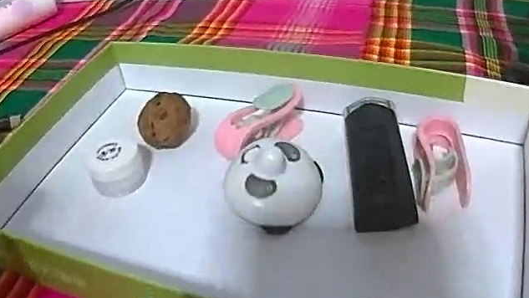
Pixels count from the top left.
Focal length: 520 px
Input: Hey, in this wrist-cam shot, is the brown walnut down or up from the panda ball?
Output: up
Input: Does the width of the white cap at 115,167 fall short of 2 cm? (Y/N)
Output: N
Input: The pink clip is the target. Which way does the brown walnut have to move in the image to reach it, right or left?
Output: right
